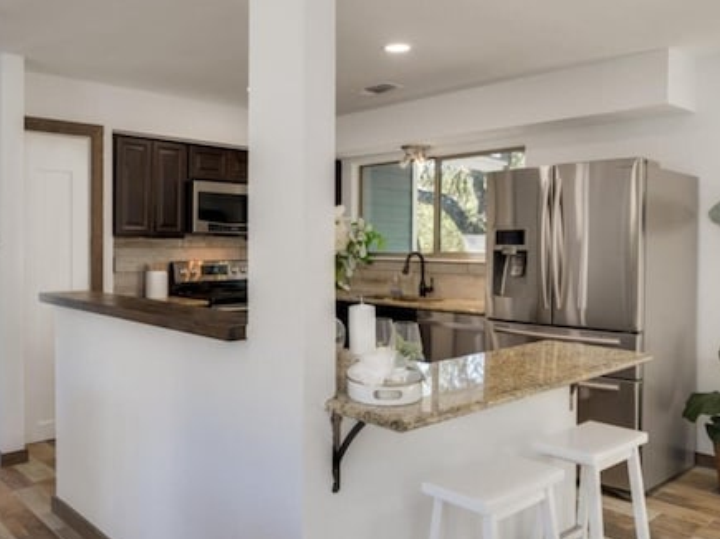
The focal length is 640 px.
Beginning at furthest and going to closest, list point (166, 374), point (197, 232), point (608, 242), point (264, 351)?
point (197, 232) > point (608, 242) > point (166, 374) > point (264, 351)

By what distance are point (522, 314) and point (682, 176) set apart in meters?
1.21

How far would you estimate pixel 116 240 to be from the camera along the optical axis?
4.58 metres

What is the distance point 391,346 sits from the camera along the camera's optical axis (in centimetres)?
214

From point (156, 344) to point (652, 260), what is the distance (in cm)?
267

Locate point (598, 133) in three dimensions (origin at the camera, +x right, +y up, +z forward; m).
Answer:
(1.57, 0.91, 4.40)

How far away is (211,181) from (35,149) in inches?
55.2

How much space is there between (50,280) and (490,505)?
3381 millimetres

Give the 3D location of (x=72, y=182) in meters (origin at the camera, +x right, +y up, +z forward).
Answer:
(-1.96, 0.59, 4.20)

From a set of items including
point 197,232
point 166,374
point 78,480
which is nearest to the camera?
point 166,374

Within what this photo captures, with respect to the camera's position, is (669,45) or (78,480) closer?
(78,480)

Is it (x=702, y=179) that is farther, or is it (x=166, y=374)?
(x=702, y=179)

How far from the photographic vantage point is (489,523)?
1.81 m

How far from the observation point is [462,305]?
4.78 m

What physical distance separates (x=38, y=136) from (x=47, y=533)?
248 cm

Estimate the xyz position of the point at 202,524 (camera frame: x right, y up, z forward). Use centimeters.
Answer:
(-52, -84, 211)

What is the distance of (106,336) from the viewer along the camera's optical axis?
2554mm

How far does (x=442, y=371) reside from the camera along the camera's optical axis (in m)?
2.18

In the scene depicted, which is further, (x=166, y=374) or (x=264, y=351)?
(x=166, y=374)

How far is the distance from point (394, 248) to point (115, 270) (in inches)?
96.2

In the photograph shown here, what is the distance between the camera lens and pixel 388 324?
2200 millimetres

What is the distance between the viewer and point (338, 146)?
18.2 feet

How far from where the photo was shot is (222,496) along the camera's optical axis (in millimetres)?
2008
